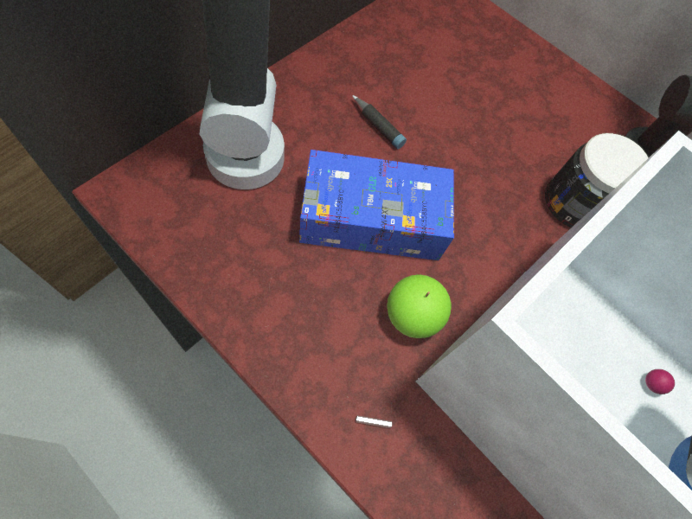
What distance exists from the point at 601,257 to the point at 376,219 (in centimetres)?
26.4

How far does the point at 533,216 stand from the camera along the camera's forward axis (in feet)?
2.08

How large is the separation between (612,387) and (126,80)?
2.078ft

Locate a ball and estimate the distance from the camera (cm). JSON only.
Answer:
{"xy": [660, 381], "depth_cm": 52.9}

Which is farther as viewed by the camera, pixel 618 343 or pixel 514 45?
pixel 514 45

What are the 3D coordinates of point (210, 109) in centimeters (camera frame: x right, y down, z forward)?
(-13.9, -15.4, 50.0)

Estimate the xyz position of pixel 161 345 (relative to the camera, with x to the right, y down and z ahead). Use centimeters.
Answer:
(-47.6, 22.2, 125.9)

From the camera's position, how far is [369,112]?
657 mm

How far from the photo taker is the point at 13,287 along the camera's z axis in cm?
128.1

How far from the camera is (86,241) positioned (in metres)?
1.16

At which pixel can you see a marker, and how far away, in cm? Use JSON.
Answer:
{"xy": [381, 124], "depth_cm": 65.1}

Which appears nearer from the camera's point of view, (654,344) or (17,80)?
(17,80)

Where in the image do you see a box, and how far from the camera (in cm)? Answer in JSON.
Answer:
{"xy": [377, 206], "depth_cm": 54.4}

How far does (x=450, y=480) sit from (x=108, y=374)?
1.01 m

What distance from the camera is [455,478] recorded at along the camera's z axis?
492 millimetres

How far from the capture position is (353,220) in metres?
0.53

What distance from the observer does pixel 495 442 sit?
46.2 cm

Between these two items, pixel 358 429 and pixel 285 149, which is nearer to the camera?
pixel 358 429

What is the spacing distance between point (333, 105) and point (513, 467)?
49.5 centimetres

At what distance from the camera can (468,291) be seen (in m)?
0.58
